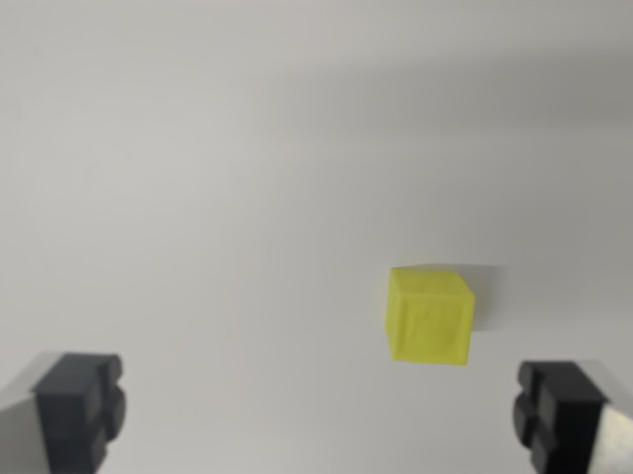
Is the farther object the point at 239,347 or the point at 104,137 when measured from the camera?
the point at 239,347

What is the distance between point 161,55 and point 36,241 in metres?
0.181

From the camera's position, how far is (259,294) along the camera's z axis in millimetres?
409

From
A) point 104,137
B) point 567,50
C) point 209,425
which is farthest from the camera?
point 209,425

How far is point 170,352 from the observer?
42.6 cm

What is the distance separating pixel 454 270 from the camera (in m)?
0.398

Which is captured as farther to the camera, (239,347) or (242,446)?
(242,446)

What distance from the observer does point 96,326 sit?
423mm

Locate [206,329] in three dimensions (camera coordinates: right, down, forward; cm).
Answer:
(-9.9, 7.6, 41.9)

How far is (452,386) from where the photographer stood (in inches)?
16.81

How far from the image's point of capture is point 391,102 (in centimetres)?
36.4

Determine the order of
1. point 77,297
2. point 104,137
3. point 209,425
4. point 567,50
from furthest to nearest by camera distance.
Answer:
point 209,425, point 77,297, point 104,137, point 567,50

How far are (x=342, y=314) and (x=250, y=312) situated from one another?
2.99 inches

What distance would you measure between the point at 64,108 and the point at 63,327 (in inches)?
7.11

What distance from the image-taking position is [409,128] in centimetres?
36.9

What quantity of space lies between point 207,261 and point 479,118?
0.235 m

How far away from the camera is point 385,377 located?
427 millimetres

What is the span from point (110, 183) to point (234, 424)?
23.1 centimetres

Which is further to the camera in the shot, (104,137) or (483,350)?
(483,350)

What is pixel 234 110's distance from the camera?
37.0cm

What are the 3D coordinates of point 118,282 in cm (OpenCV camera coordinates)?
(-16.8, 3.6, 41.1)

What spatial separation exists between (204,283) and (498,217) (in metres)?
0.239

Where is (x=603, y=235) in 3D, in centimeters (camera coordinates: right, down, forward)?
(21.4, -0.2, 38.6)
